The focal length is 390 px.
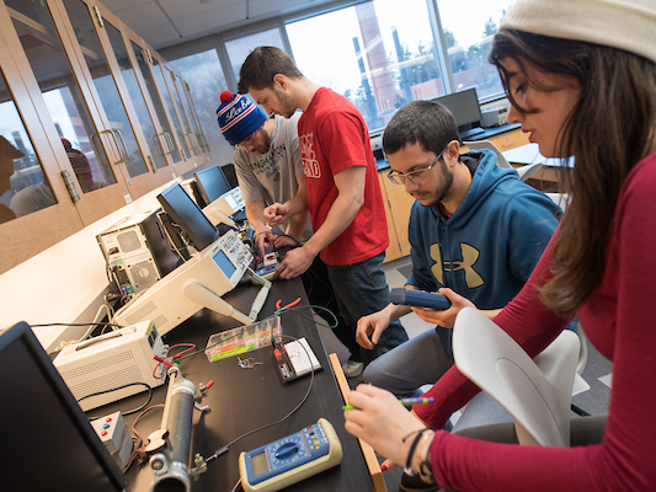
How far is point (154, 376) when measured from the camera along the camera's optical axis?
1.14 m

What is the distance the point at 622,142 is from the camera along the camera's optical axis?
54 centimetres

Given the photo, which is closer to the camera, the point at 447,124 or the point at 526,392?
the point at 526,392

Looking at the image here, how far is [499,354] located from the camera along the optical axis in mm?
678

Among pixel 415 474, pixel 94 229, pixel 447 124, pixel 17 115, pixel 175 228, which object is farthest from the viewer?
pixel 94 229

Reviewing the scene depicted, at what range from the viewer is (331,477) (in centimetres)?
73

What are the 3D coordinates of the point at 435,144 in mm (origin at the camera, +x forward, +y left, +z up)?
(1283, -347, 330)

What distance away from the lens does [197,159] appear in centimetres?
395

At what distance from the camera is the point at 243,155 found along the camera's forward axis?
2262 mm

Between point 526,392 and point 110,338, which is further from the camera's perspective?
point 110,338

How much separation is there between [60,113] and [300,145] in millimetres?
917

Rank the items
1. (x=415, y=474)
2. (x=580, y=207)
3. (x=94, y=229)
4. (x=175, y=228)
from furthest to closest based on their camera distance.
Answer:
(x=94, y=229) → (x=175, y=228) → (x=415, y=474) → (x=580, y=207)

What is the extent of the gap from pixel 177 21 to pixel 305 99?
3129 millimetres

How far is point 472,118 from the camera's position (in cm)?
438

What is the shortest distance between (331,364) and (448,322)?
0.34m

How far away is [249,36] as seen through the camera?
15.7 ft

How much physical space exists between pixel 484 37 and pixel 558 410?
17.0ft

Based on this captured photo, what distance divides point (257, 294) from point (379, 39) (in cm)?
428

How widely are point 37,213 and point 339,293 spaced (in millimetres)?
1223

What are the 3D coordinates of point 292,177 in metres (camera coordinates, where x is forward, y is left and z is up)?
(2.18, 0.20, 0.38)

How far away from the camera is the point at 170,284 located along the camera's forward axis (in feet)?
4.47

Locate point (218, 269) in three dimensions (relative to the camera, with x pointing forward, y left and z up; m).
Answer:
(1.38, 0.39, -0.08)

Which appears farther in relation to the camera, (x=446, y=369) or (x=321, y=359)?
(x=446, y=369)
